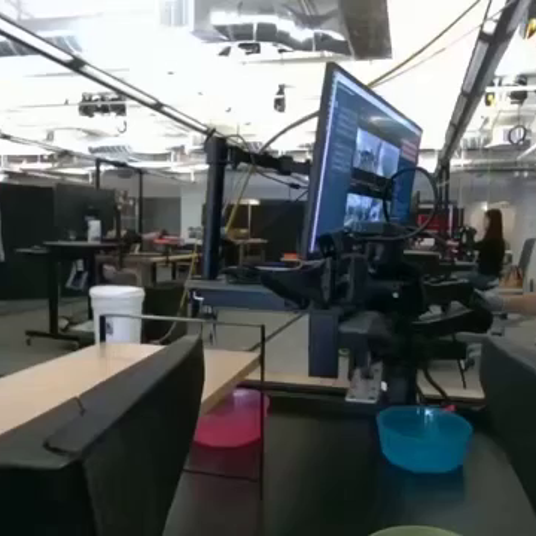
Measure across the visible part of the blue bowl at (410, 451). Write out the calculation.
True size ~ 10.5 cm
Edge pixels: (380, 439), (468, 439)
Size in the image = 468 - 380 = 88 px
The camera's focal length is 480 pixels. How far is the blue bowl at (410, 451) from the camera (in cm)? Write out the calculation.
Distance = focal length * true size / size in the image = 480 * 10.5 / 88 = 57.3 cm
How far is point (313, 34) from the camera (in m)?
3.787
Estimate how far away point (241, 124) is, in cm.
482.1
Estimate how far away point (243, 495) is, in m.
0.499
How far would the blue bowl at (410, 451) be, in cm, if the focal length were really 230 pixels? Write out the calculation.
Distance = focal length * true size / size in the image = 230 * 10.5 / 88 = 27.4 cm
